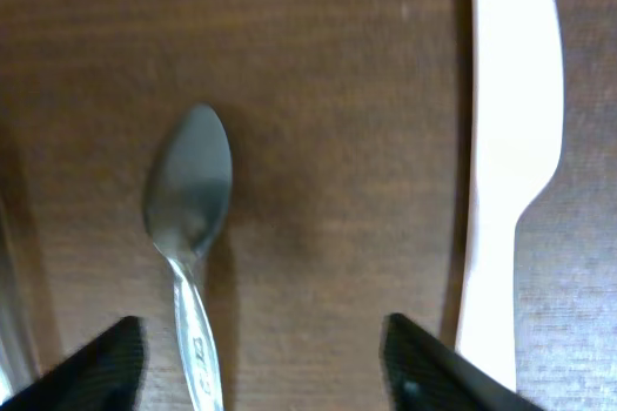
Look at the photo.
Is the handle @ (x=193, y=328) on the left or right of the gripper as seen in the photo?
Left.
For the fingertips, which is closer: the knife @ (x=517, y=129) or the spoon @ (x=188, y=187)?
The spoon.
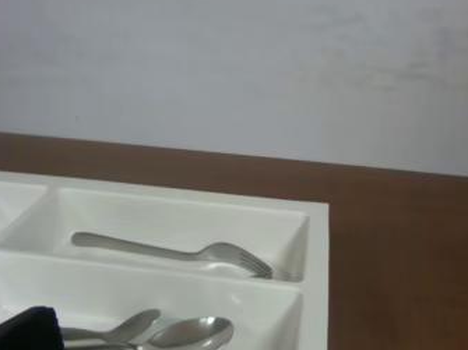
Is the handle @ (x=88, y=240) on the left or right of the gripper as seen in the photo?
Left.
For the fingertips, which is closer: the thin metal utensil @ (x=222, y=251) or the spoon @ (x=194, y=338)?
The spoon.
